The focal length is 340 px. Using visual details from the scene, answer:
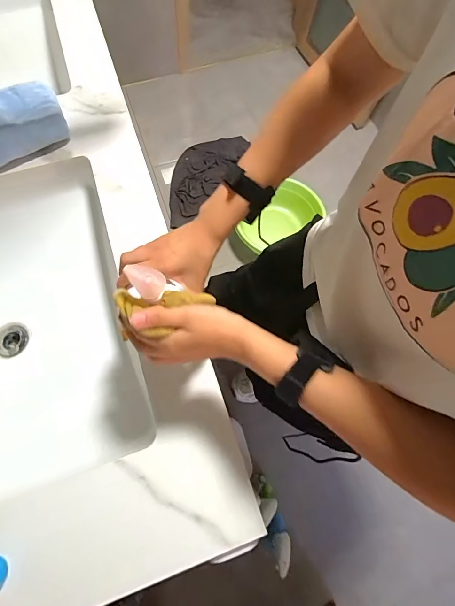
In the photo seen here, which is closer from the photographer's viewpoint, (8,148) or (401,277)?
(401,277)

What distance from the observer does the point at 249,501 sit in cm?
48.3

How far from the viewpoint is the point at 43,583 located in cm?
46.7

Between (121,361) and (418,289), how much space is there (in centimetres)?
53.6

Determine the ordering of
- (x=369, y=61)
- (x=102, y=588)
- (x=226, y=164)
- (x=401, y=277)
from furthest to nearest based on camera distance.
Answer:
(x=226, y=164) → (x=102, y=588) → (x=369, y=61) → (x=401, y=277)

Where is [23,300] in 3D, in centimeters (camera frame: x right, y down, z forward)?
(-43.9, -1.2, 69.3)

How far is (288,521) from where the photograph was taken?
1.158m

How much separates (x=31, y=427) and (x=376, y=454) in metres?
0.571

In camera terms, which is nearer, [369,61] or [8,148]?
[369,61]

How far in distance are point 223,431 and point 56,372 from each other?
0.369m

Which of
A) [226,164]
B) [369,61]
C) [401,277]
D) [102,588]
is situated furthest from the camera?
[226,164]

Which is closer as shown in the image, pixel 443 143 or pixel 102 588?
pixel 443 143

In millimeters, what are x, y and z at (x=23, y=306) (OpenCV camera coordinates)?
(-437, 1, 694)

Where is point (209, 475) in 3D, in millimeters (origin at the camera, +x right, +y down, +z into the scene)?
(-28, 221, 485)

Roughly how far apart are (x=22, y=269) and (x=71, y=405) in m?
0.305

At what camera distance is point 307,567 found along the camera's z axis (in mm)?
1214

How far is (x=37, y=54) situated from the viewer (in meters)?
1.056

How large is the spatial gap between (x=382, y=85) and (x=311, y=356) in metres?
0.273

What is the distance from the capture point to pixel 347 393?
31.7cm

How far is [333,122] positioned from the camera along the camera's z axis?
0.340 meters

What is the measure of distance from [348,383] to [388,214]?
0.152 meters

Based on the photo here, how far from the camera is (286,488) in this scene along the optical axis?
118.8cm

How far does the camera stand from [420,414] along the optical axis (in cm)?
29.2
